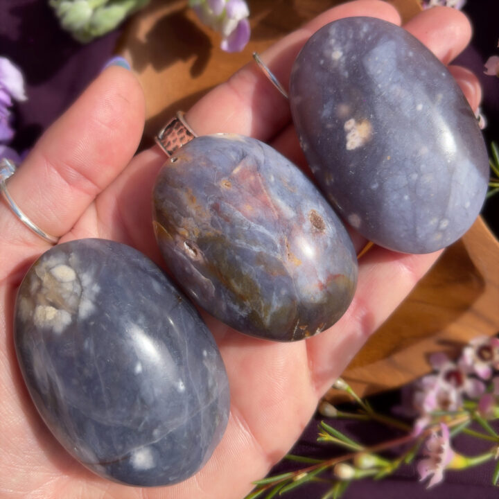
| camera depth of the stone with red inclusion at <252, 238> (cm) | 21 |
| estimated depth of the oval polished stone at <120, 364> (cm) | 21 |
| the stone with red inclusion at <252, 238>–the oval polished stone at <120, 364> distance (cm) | 5 |
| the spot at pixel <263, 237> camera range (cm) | 21 |
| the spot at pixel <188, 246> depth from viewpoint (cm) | 22 |
